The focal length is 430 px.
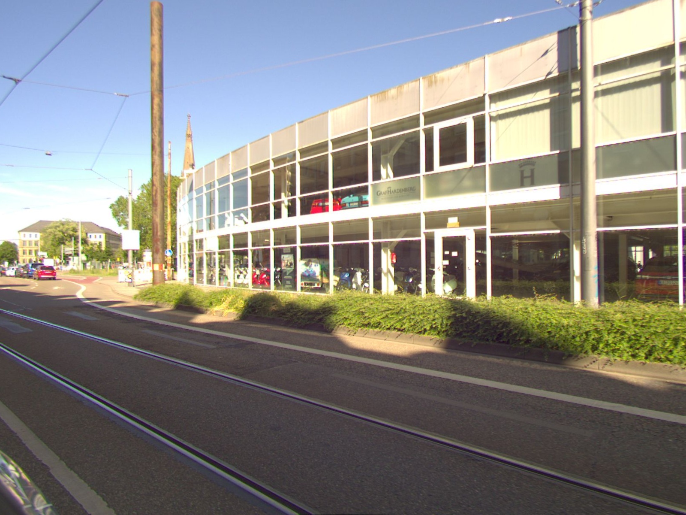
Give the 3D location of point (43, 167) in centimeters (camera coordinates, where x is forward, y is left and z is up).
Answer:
(1838, 1278, 372)

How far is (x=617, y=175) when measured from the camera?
9.95 meters

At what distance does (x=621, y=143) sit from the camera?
32.6ft

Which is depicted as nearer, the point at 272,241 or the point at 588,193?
the point at 588,193

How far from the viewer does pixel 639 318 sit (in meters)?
5.86

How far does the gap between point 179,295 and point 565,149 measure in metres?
12.8

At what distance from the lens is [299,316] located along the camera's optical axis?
1004 cm

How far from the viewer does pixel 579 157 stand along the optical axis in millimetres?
10526

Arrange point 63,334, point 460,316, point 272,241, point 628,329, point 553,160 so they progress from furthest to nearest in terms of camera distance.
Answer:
point 272,241
point 553,160
point 63,334
point 460,316
point 628,329

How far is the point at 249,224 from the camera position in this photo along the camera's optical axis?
20.9 metres

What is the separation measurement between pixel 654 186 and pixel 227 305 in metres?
11.5

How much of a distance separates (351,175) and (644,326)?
19.4m

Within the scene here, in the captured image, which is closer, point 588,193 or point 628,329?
point 628,329

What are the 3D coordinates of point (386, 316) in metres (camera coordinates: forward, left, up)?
(8.48, -0.86, -1.15)

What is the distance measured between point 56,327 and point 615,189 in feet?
45.0

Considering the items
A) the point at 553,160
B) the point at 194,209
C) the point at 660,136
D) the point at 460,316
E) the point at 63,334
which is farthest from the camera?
the point at 194,209

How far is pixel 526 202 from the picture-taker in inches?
470

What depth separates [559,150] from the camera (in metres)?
10.9

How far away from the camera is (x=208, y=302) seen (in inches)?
520

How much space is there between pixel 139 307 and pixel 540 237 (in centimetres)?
2104

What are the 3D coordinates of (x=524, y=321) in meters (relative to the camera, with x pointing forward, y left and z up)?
(6.78, -2.88, -0.99)

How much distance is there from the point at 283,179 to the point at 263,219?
4.81 meters
